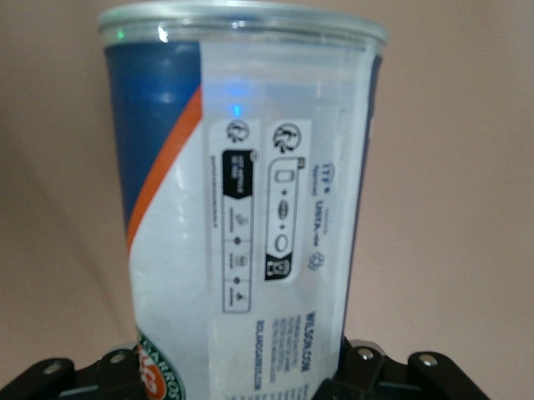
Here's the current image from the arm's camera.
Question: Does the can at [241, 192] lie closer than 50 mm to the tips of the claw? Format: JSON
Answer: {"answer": false}

